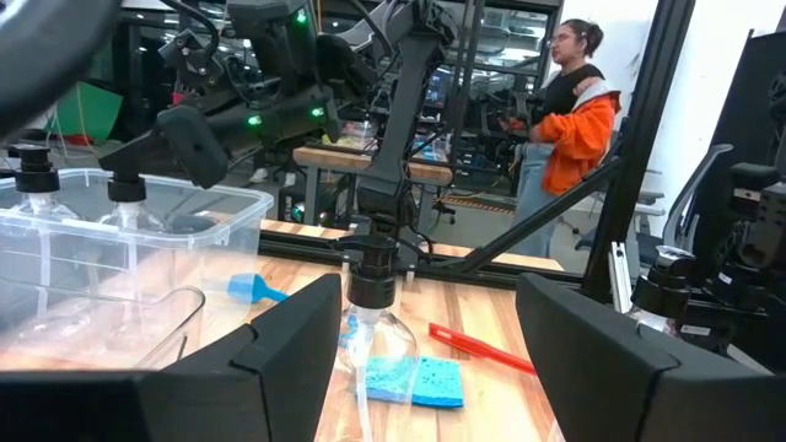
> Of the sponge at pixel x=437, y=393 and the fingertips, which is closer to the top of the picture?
the fingertips
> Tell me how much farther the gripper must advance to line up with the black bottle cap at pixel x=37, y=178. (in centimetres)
23.3
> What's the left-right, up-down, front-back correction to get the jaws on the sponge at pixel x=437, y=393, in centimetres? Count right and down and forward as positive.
+2.9, +22.3, +20.1
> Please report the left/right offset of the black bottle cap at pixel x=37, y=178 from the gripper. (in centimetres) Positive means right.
-31.9
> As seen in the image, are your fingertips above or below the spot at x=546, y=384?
above
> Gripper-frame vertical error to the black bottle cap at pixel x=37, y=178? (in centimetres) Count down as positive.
+2.3
